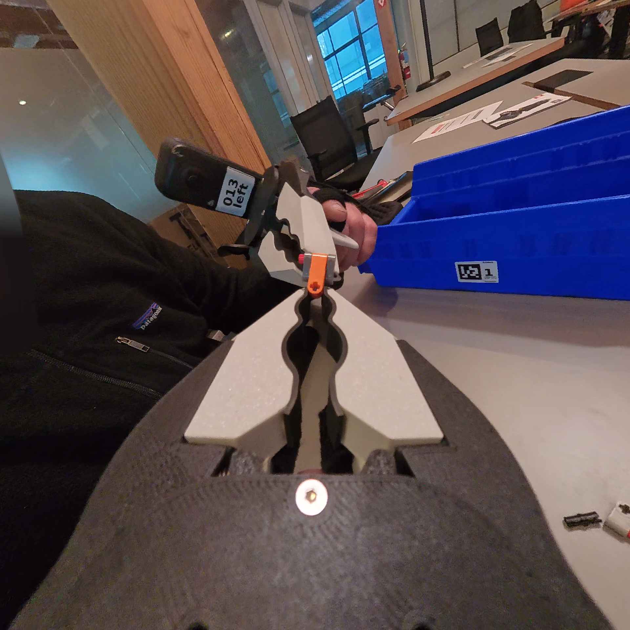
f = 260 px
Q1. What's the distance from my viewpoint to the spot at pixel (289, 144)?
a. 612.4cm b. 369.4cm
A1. b

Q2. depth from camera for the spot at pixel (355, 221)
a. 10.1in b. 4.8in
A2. a

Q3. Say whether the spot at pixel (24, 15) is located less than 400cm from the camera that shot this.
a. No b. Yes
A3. b

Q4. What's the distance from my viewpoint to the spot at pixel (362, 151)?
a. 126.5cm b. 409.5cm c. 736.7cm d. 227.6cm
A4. b

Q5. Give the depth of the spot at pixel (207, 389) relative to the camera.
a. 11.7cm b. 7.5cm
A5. b

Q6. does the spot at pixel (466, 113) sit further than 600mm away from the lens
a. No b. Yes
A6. b

